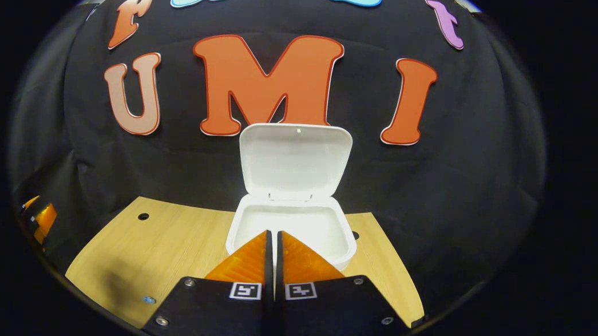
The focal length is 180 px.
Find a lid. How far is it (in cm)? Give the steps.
Position in the image: (294, 154)
Edges: (241, 159), (346, 164)
Span in the image = sqrt((346 - 241)**2 + (164 - 159)**2) = 105 px
Actual span ~ 20.2 cm
Depth = focal length * actual span / span in the image = 180 * 20.2 / 105 = 34.6 cm
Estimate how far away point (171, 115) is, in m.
0.455
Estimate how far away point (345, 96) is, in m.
0.411
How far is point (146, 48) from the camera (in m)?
0.344
